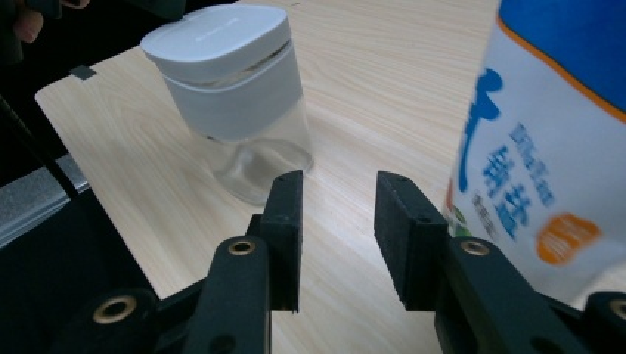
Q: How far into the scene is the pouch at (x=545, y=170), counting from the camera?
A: 8.7 centimeters.
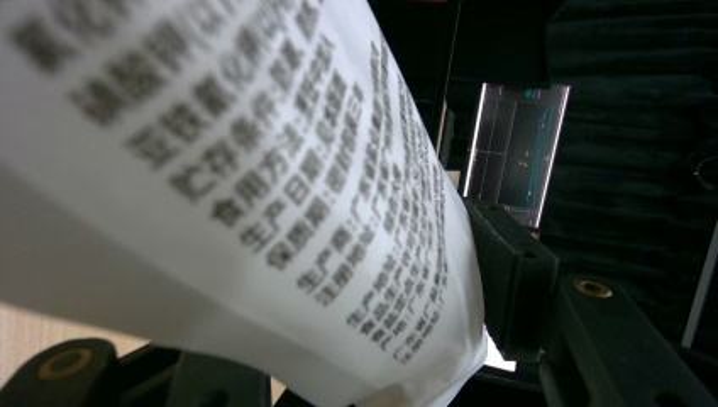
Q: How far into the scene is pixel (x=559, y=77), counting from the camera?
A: 197.5 centimeters.
